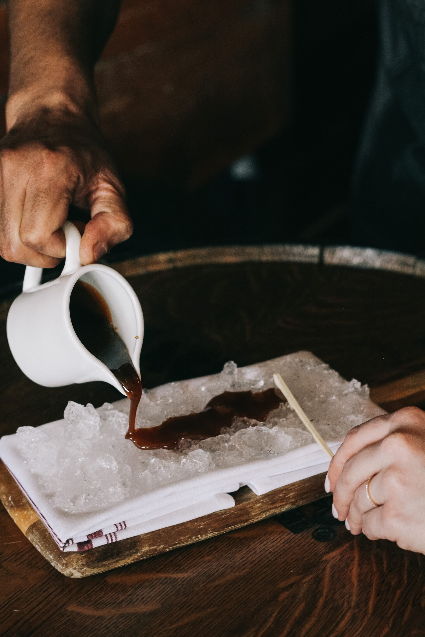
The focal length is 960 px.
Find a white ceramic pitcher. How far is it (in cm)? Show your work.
Pixel: (55, 328)
Edge pixels: (31, 379), (106, 267)
Size in pixels = sqrt((106 - 31)^2 + (379 - 267)^2) = 135 px
Physical size: about 9.1 cm
Depth = focal length * physical size / size in pixels = 960 * 9.1 / 135 = 64.7 cm
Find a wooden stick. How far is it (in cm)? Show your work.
Pixel: (300, 413)
Edge pixels: (273, 374), (331, 457)
Size in pixels = sqrt((331 - 273)^2 + (457 - 374)^2) = 101 px
Physical size: about 7.0 cm
Depth = focal length * physical size / size in pixels = 960 * 7.0 / 101 = 66.5 cm
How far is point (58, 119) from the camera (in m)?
0.751
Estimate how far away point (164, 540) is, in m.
0.594
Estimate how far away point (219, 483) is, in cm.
61.5
